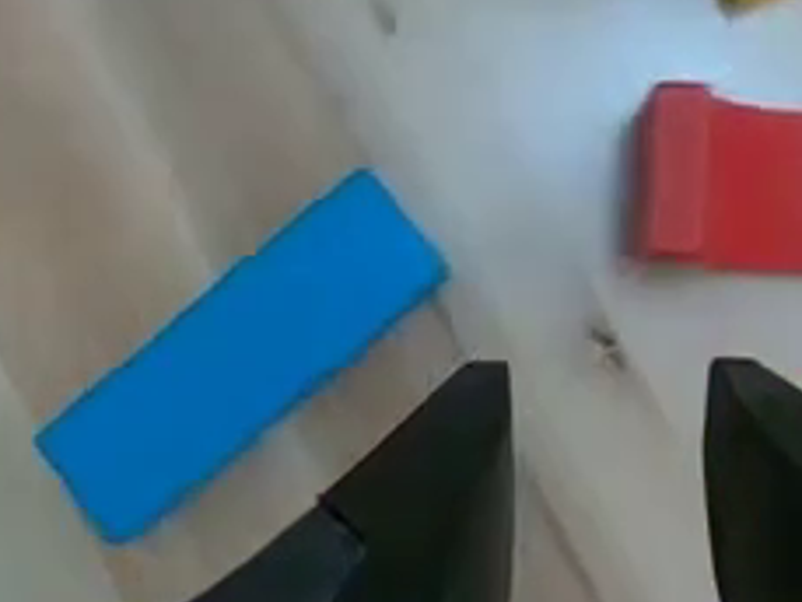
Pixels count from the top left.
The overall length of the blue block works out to 0.07 m.
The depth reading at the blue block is 0.20 m.
